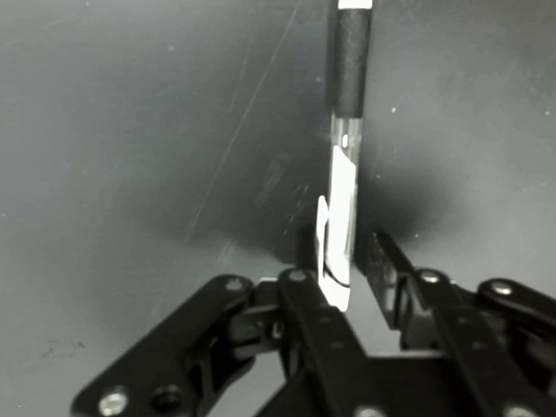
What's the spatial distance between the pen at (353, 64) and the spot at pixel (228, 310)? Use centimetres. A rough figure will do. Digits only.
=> 9
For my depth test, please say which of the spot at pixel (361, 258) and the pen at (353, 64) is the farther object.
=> spot at pixel (361, 258)
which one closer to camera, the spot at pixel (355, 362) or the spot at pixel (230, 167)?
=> spot at pixel (355, 362)
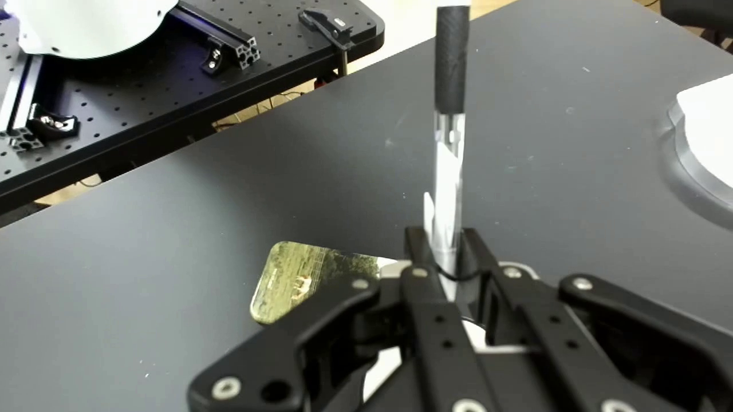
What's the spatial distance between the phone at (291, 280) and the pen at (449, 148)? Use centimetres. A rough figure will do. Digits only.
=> 24
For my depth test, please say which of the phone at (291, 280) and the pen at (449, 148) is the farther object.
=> phone
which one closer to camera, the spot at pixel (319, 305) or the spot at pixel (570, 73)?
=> spot at pixel (319, 305)
